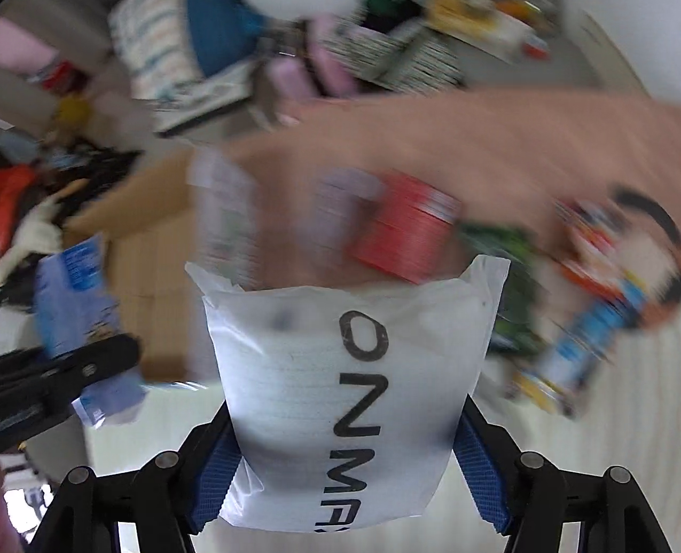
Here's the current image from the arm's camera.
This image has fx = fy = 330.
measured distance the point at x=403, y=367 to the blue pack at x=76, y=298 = 0.16 metres.
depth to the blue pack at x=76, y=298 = 0.13 metres.
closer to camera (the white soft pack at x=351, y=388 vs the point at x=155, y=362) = The white soft pack at x=351, y=388.
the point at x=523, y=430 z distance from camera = 0.26 metres.
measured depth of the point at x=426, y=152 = 0.36 metres.
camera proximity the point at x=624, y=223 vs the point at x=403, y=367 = The point at x=403, y=367.
